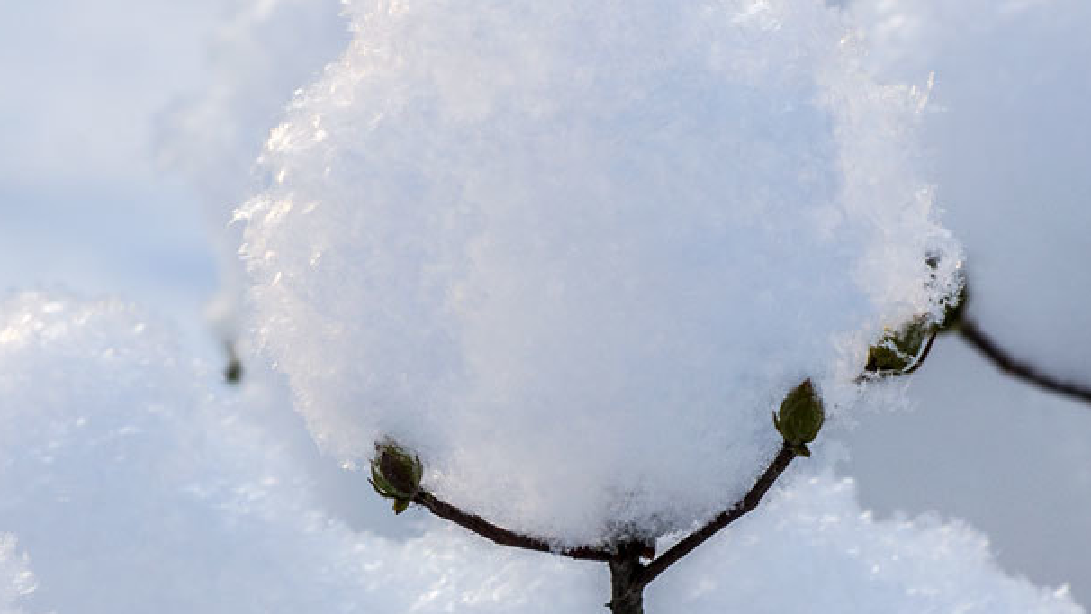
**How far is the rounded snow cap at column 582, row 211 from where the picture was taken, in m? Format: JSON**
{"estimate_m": 0.32}

